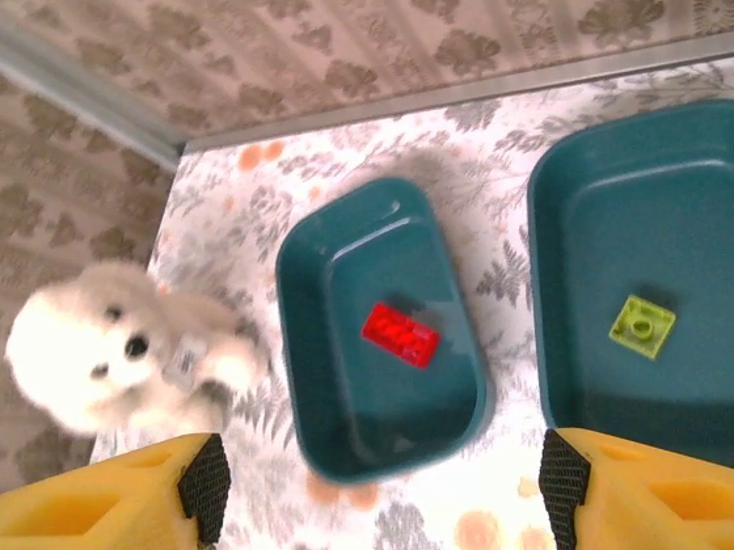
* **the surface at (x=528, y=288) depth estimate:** 424 mm.
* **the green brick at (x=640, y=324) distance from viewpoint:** 354 mm.
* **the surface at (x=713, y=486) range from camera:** 69 mm.
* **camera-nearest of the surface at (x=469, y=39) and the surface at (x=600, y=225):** The surface at (x=600, y=225).
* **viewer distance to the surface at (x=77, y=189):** 698 mm.
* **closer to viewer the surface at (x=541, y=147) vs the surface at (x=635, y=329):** The surface at (x=635, y=329).
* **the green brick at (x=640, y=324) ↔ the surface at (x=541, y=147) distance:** 185 mm.
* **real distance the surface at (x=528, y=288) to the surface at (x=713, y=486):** 366 mm.
